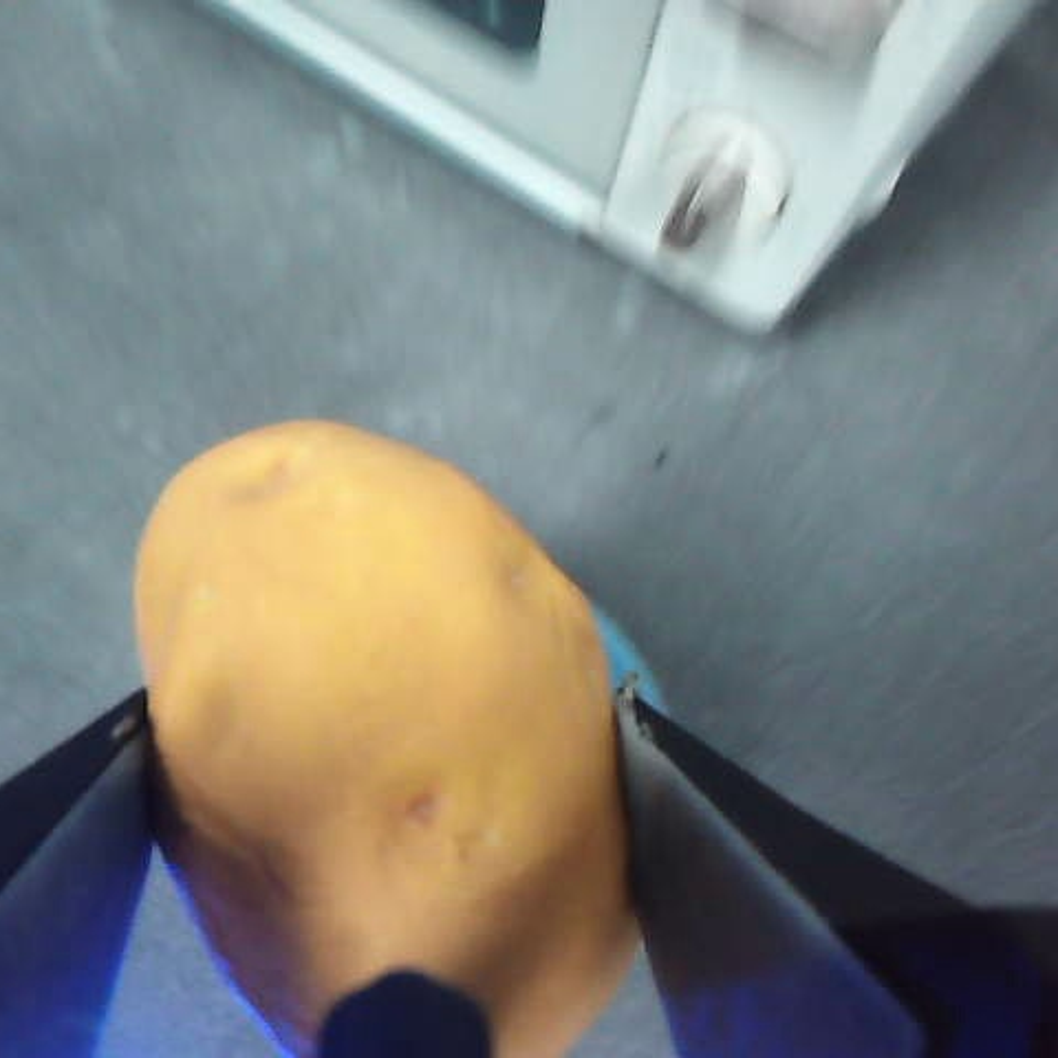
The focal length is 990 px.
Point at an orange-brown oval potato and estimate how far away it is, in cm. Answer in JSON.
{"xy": [378, 677], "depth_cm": 10.5}
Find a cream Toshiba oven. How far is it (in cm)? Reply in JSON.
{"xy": [710, 137], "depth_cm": 26.0}
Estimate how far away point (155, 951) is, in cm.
27.9
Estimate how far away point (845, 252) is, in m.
0.35
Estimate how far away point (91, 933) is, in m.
0.11
